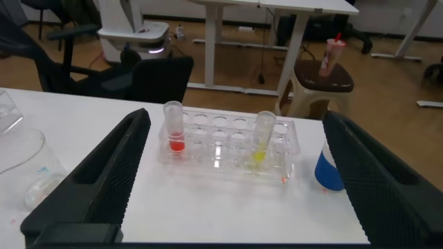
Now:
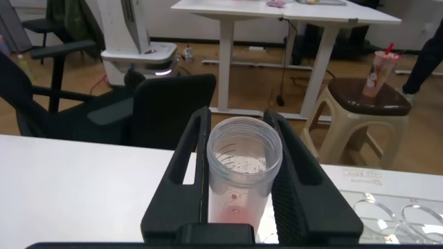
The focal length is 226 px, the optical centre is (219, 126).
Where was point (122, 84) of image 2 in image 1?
[119, 60]
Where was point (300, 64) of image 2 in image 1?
[284, 45]
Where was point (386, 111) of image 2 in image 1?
[334, 88]
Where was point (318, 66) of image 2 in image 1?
[291, 49]
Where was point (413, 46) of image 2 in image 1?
[393, 30]
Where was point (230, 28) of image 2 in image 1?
[217, 12]
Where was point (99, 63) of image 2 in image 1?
[95, 40]
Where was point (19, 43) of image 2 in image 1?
[15, 18]
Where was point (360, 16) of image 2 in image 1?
[325, 7]
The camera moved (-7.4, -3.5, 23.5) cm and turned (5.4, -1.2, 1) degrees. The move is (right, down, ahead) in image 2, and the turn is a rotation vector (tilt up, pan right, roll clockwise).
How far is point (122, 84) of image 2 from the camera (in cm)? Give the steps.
Match in image 1: (119, 60)
Lens distortion: small
Without the rotation = (119, 60) rotated by (-5.4, 1.2, -1) degrees = (126, 85)
Disparity in x = 126 - 122 = 4 px, too small to triangulate
Depth by eye ≈ 190.4 cm
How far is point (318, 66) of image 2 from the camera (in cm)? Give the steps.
Match in image 1: (291, 49)
Lens distortion: small
Without the rotation = (291, 49) rotated by (-5.4, 1.2, -1) degrees = (293, 70)
Disparity in x = 293 - 318 = -25 px
Pixels from centre = 293 - 219 = 74 px
Depth = (focal length × move right - pixels from centre × move ahead) / disparity = (226 × (-7.4) - 74 × 23.5) / (-25) = (-1672.4 - 1739) / (-25) = -3411.4 / (-25) = 136.5 cm
